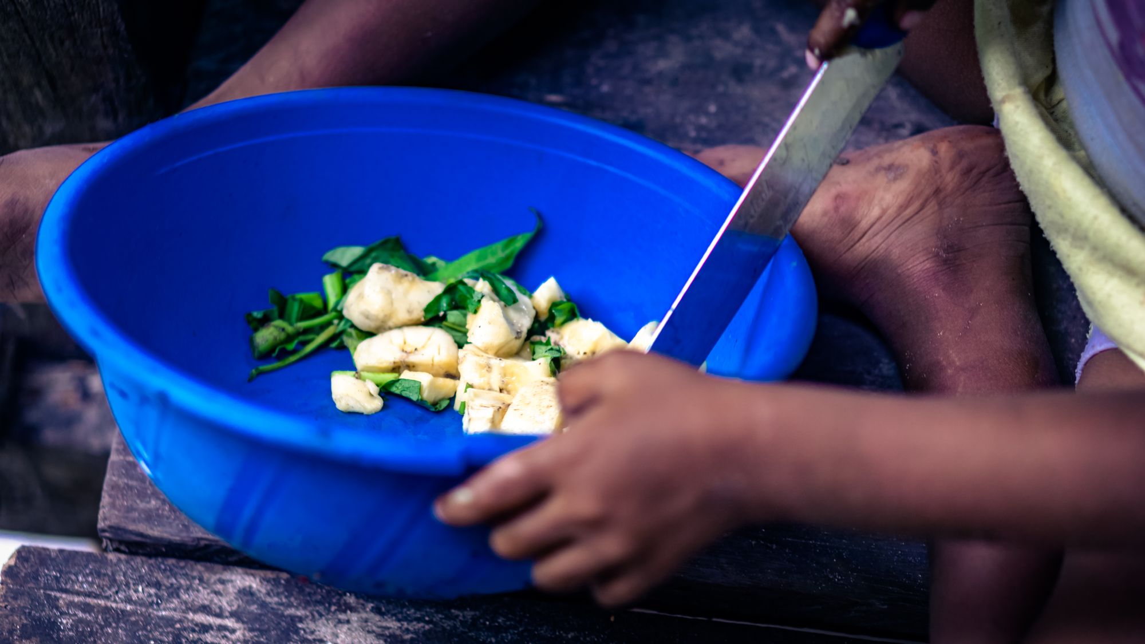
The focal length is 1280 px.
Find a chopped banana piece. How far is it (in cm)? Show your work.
Position in the image: (409, 352)
Edges: (354, 352), (455, 351)
Size in the image = √((455 - 354)² + (352 - 351)²) = 101 px
Actual size ≈ 5.1 cm
Distance from the camera = focal length · actual size / size in the image = 1280 · 5.1 / 101 = 64.6 cm
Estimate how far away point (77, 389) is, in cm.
87.4
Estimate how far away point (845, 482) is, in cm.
41.7
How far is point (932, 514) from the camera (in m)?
0.419
